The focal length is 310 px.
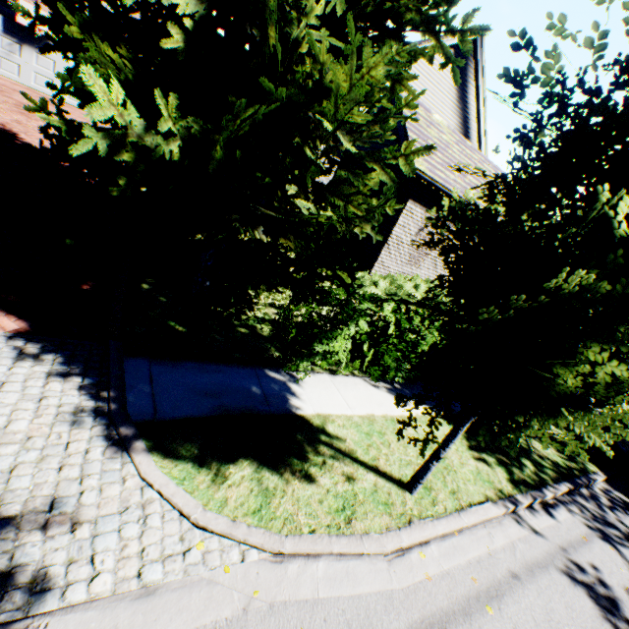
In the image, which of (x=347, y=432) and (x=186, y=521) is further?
(x=347, y=432)

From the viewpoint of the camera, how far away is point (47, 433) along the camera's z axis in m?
3.26

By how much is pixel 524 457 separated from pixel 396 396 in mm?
5405

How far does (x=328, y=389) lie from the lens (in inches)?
242

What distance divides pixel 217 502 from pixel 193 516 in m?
0.28

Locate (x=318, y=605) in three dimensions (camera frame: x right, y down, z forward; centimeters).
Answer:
(4, 276, 298)

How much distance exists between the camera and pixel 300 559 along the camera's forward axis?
326 cm

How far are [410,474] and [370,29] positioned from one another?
705 cm

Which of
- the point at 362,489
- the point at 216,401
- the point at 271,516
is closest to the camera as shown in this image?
the point at 271,516

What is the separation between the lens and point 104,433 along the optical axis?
3.51 m

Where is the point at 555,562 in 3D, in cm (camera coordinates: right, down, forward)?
(370, 380, 482)

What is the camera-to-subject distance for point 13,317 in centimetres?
443

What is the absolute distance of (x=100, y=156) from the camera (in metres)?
4.89

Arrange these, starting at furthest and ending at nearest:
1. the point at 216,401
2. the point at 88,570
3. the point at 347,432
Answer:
the point at 347,432 > the point at 216,401 > the point at 88,570

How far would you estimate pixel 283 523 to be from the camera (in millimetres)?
3439

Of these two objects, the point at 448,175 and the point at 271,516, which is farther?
the point at 448,175

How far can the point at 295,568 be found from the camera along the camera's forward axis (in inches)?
125

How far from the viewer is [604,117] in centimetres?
279

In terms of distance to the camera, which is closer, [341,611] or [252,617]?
[252,617]

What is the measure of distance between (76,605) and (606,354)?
431 centimetres

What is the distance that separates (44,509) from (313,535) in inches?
100

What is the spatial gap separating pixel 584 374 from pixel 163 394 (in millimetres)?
4890

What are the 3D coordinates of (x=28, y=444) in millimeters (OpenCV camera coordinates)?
(-2820, 1282, 3096)
